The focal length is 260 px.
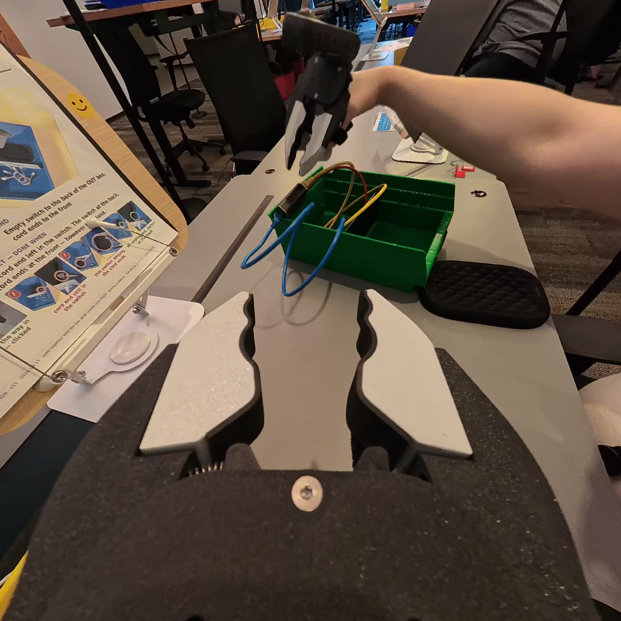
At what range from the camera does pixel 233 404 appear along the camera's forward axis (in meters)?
0.070

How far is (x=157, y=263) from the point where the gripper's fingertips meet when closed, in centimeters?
28.6

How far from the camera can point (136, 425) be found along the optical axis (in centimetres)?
6.4

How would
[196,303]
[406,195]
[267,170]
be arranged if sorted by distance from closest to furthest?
[196,303], [406,195], [267,170]

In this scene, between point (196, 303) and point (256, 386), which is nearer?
point (256, 386)

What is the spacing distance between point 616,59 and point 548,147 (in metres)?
5.605

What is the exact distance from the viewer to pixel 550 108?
0.305 m

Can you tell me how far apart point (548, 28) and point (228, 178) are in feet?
7.589

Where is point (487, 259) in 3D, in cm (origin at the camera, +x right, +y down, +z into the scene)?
(32.9, -9.5, 48.6)

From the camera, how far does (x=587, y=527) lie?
250 millimetres

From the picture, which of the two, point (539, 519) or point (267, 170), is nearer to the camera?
point (539, 519)

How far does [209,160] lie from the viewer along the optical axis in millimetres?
2796

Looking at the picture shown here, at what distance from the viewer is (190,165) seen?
2.781 m

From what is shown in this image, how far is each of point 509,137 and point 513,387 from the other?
320 millimetres

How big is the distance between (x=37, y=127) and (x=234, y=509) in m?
0.407

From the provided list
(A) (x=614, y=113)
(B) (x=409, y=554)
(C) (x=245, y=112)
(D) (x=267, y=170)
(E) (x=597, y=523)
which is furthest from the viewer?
(C) (x=245, y=112)

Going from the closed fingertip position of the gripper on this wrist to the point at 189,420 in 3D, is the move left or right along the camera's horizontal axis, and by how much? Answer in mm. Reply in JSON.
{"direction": "left", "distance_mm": 29}

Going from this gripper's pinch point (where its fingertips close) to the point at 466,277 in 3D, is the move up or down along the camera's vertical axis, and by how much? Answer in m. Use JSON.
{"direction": "up", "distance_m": 0.047}

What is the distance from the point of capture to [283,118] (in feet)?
4.795

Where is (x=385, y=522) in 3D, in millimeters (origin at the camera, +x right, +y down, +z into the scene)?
(13, 37, 46)

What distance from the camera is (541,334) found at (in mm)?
381

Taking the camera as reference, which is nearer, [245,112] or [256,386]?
[256,386]

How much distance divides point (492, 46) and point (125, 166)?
89.78 inches

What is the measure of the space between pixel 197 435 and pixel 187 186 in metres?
2.907

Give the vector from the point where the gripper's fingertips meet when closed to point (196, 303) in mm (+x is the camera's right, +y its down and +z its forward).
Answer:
(-210, -4, 340)

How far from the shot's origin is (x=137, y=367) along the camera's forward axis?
16.13 inches

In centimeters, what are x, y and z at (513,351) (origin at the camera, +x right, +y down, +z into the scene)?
(28.9, 5.8, 37.1)
